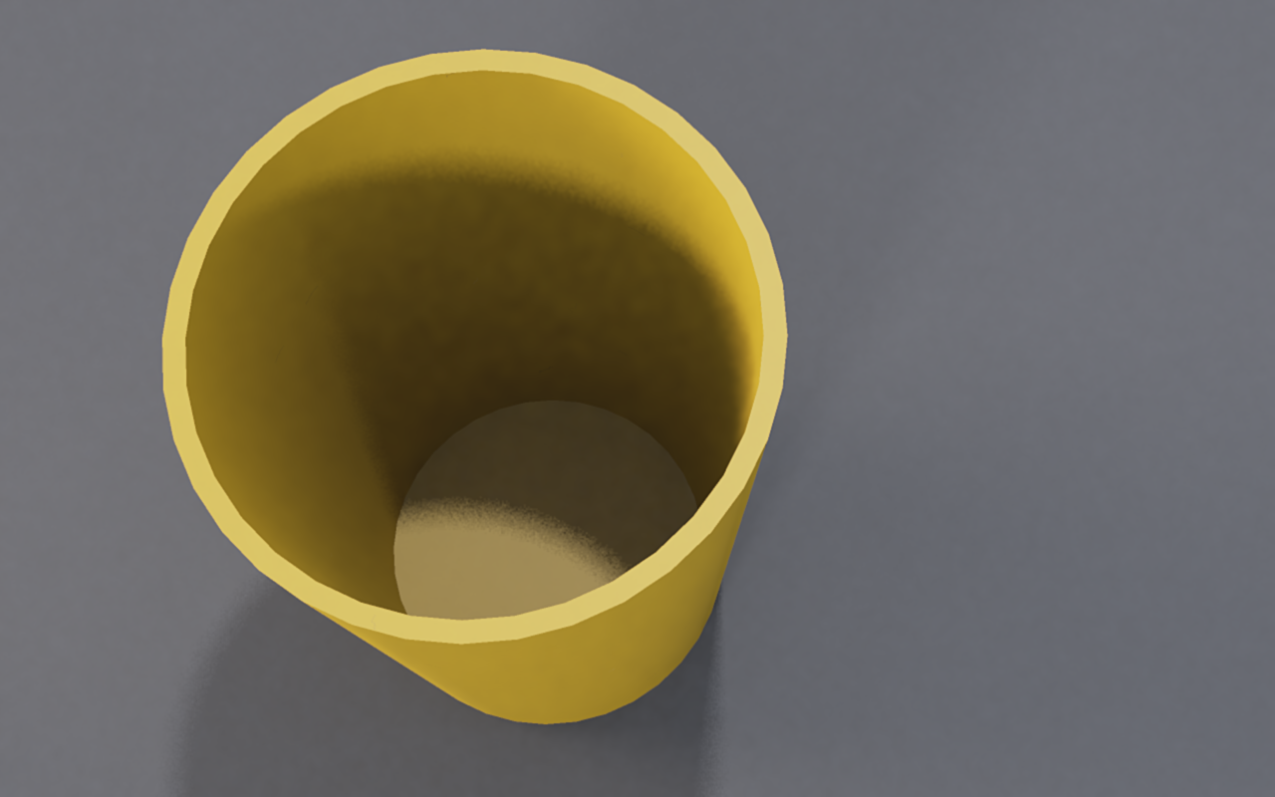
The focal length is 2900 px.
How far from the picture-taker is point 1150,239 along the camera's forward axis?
1.596 ft

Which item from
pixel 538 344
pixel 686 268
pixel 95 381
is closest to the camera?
pixel 686 268

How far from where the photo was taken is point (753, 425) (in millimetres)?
367

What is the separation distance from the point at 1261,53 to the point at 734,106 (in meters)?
0.090

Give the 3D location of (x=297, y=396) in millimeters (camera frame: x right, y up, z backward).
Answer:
(-49, 0, -421)

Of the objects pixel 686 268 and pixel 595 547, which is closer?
pixel 686 268

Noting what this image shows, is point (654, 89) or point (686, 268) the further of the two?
point (654, 89)

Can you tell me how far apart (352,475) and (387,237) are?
4.8cm

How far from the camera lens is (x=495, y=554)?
0.472 m

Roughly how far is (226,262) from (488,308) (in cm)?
7.0

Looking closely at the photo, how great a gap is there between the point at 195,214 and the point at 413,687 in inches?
3.64

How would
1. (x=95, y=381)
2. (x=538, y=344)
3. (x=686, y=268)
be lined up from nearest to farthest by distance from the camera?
(x=686, y=268)
(x=538, y=344)
(x=95, y=381)

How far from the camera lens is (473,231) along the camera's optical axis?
42.5cm

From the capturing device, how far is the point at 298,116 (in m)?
0.384

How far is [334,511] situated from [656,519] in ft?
0.195

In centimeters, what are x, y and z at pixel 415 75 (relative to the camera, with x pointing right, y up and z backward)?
(-2.9, 4.3, -38.5)

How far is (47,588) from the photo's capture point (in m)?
0.480

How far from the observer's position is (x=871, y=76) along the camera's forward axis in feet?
1.636

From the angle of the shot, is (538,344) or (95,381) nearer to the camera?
(538,344)

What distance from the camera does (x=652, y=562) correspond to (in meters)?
0.362

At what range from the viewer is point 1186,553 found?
1.540 feet

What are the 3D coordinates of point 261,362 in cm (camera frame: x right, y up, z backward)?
(-5.2, 0.5, -40.5)
